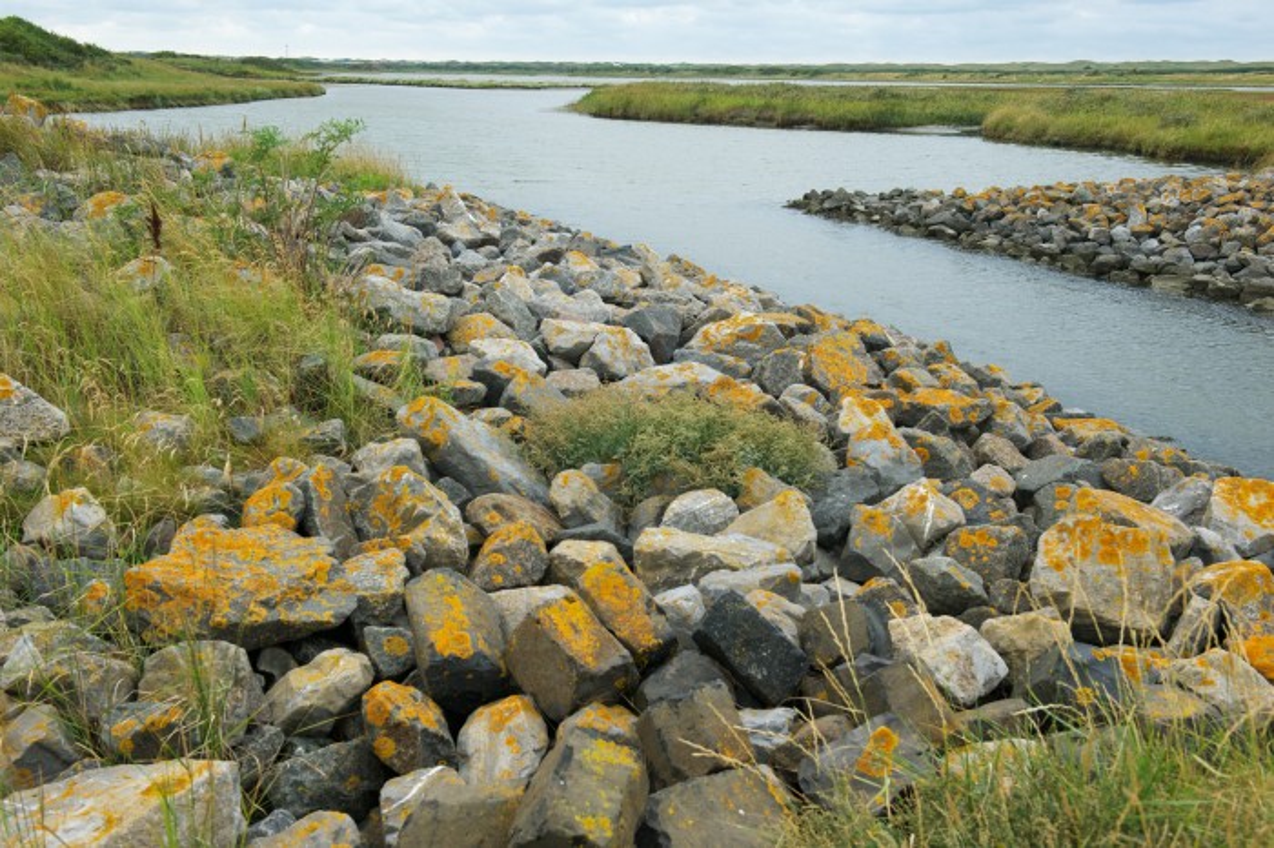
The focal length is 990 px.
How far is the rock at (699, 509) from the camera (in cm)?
484.8
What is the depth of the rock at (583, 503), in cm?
491.0
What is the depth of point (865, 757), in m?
2.81
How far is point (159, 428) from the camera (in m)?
4.72
